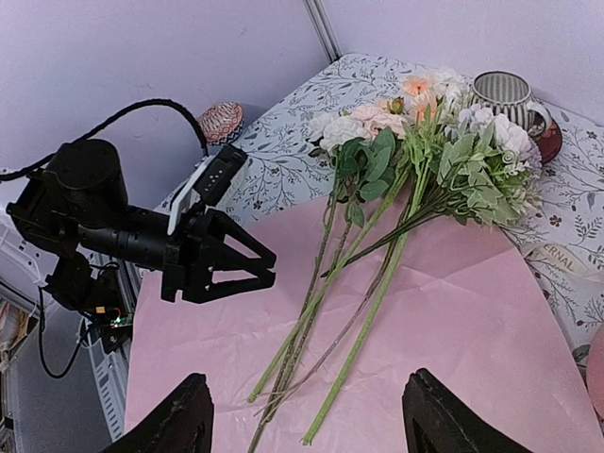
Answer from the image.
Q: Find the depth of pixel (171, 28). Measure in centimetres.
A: About 54.1 centimetres from the camera.
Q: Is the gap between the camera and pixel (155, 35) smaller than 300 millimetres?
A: no
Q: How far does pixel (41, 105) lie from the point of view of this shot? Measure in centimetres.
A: Around 45.6 centimetres.
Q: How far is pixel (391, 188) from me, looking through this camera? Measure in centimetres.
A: The camera is 40.0 centimetres from pixel (391, 188).
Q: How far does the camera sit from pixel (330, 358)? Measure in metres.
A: 0.327 metres, roughly.
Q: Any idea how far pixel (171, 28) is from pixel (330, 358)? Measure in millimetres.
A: About 662 millimetres, straight-line.
